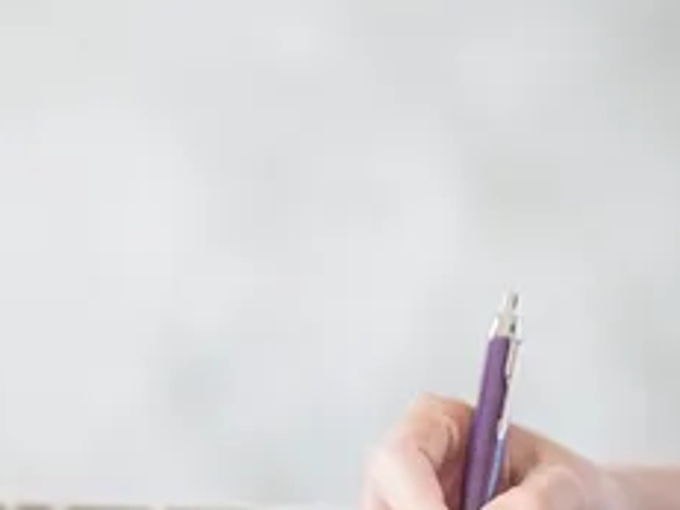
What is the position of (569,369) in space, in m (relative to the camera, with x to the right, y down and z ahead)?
(0.20, 0.10, 2.14)

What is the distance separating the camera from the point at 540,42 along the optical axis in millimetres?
2126

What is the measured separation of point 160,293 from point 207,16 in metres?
0.24

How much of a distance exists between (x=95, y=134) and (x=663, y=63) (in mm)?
492

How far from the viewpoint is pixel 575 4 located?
2.13 metres

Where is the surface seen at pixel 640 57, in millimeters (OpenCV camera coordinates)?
(257, -169, 2133)

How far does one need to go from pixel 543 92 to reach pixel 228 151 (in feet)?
0.91

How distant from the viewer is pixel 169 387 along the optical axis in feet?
6.93

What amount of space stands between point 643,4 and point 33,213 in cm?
55

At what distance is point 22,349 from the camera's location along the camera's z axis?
2084 mm

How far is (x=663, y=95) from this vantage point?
2.14 meters

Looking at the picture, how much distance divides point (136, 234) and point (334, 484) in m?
0.28

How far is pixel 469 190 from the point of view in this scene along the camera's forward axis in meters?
2.13

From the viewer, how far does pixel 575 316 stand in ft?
7.02

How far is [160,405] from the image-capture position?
2.11 meters

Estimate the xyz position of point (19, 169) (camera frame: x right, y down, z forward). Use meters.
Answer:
(-0.27, -0.07, 2.07)

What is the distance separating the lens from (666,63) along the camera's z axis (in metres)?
2.13

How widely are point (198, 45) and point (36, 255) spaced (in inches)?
8.9
